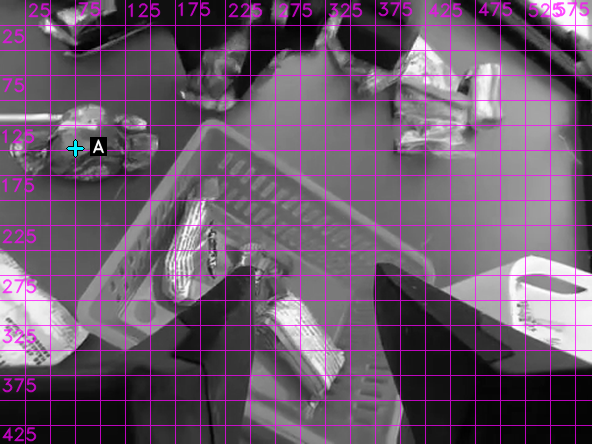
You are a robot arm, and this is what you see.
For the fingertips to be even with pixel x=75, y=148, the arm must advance 102 millimetres.
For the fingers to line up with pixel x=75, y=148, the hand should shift 109 millimetres left.
